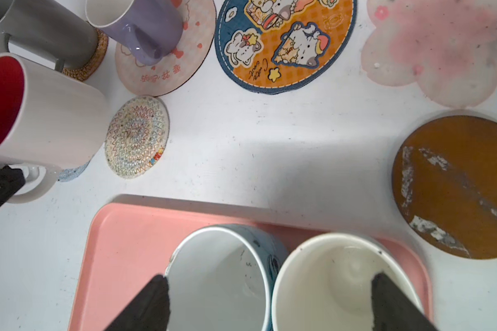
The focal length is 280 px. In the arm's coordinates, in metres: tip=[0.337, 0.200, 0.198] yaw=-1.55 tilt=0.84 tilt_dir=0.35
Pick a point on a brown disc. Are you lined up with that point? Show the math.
Brown disc: at (471, 185)
Spot straight below the gripper: (337, 251)
Error right in the picture ~ 0.112 m
Error up in the picture ~ 0.051 m
Picture right, in the arm's axes = (cos(yaw), sin(yaw)) = (cos(-1.55), sin(-1.55)) = (0.021, -1.000)
Picture up, in the arm's axes = (-sin(yaw), cos(yaw)) = (1.000, 0.021)
Move = error right * picture right + error up * picture up = 0.112 * (0.021, -1.000) + 0.051 * (1.000, 0.021) = (0.053, -0.111) m
Target = tip + move = (0.337, 0.200) + (0.053, -0.111) = (0.390, 0.089) m
Distance to move = sqrt(0.053**2 + (-0.111)**2) = 0.123 m
Lined up (within 0.02 m)? 0.123 >= 0.02, so no
